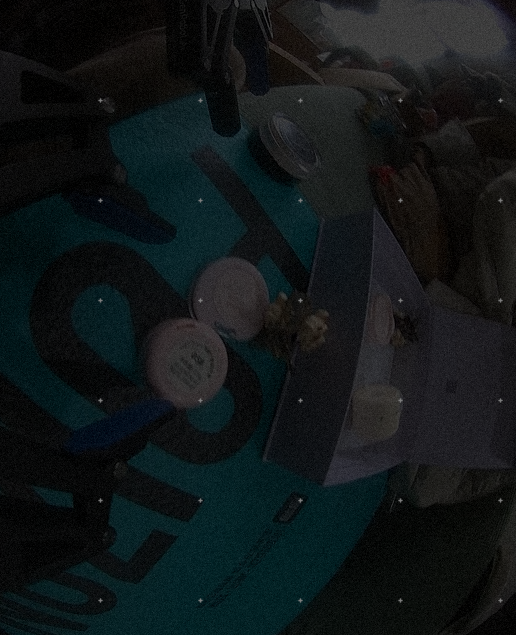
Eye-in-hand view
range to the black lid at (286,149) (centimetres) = 17.1
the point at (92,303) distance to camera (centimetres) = 11.5
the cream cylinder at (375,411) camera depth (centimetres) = 22.0
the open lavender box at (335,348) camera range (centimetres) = 17.4
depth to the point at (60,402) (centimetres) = 10.1
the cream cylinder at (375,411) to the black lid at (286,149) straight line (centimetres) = 24.4
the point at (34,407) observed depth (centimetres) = 9.0
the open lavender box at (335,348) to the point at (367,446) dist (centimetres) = 21.1
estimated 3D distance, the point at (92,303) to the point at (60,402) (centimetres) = 5.7
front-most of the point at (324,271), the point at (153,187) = point at (153,187)
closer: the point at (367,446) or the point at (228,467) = point at (228,467)
